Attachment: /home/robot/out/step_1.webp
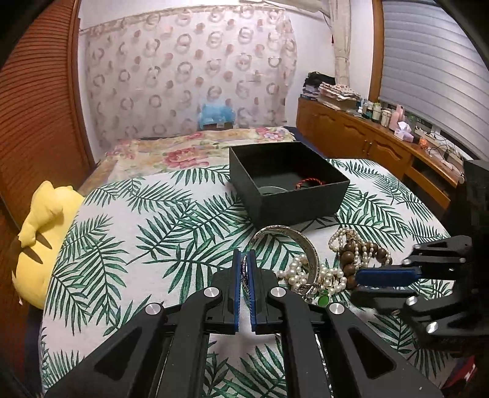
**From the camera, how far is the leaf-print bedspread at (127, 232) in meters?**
0.21

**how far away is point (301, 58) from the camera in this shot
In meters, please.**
1.59

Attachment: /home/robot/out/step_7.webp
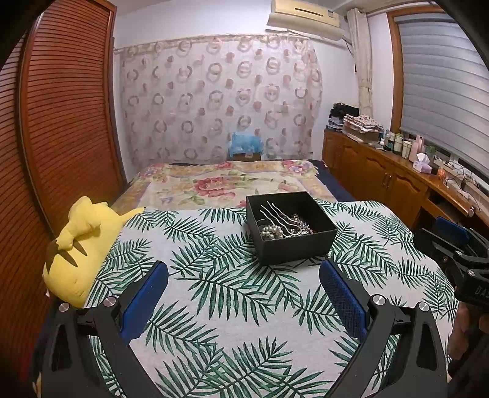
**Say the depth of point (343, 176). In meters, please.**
1.82

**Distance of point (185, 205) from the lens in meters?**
0.98

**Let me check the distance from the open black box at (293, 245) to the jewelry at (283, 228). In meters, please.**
0.06

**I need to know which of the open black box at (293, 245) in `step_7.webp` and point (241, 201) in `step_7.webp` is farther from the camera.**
point (241, 201) in `step_7.webp`

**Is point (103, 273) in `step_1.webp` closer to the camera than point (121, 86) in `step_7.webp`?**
Yes.

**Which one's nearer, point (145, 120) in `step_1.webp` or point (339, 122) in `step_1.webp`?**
point (339, 122) in `step_1.webp`

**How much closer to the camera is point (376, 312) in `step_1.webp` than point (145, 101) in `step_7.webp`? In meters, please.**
1.50

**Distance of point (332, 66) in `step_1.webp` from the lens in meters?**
1.55

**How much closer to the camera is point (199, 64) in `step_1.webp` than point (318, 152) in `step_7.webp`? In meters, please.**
0.74

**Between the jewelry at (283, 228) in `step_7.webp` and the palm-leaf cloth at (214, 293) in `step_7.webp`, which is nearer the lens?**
palm-leaf cloth

